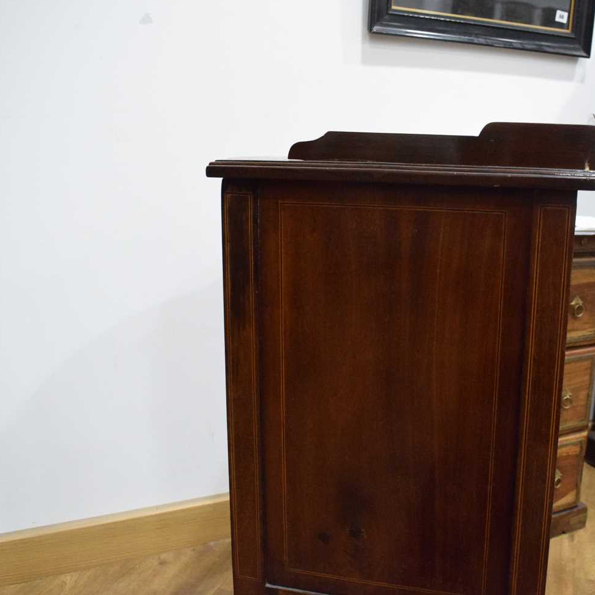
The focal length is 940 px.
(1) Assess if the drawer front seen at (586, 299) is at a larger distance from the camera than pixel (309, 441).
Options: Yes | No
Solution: Yes
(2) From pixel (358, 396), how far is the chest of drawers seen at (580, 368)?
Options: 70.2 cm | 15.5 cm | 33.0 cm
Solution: 70.2 cm
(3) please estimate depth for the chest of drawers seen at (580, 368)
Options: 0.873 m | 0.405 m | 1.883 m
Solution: 1.883 m
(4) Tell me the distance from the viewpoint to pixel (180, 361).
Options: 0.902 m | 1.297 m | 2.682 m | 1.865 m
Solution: 1.865 m
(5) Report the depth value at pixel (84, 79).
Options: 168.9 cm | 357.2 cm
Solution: 168.9 cm
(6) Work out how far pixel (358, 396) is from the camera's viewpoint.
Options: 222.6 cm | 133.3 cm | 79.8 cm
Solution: 133.3 cm
